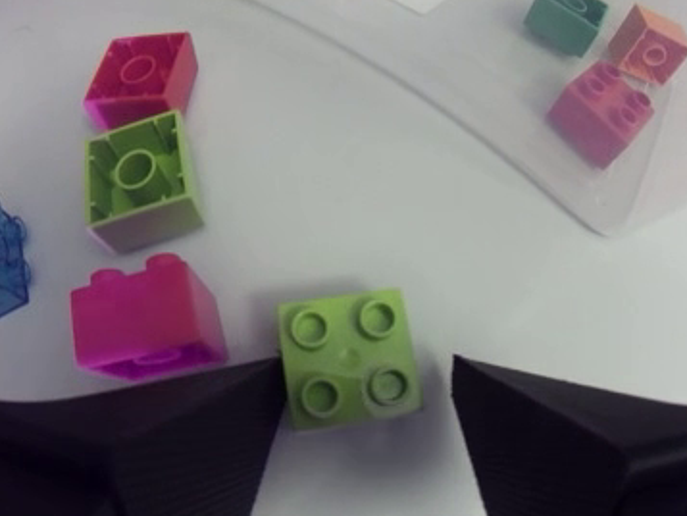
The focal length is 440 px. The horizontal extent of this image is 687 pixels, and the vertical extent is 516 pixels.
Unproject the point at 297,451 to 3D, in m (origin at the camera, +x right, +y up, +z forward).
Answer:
(-0.013, -0.052, 0.110)

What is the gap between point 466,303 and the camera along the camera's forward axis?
0.127m

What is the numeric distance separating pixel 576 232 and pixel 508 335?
0.048 meters

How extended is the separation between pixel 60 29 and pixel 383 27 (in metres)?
0.160

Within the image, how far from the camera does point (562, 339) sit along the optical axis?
0.409 feet

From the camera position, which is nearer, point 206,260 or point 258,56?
point 206,260

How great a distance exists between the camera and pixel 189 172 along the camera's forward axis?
0.112 meters

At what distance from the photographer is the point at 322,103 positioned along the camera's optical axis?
15.0cm

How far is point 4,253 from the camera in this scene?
0.112m

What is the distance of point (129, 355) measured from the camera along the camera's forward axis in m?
0.086

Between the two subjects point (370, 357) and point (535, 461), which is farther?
point (370, 357)

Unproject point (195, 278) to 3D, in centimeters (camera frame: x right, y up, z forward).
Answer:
(-3.5, -0.5, 10.0)

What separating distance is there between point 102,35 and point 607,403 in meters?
0.225

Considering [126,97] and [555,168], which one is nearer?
[126,97]

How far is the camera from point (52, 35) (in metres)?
0.162

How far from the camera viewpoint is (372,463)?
11.0 centimetres

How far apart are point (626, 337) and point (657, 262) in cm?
3.6

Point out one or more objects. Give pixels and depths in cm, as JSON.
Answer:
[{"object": "lime brick", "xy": [349, 357], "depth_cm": 10.2}]
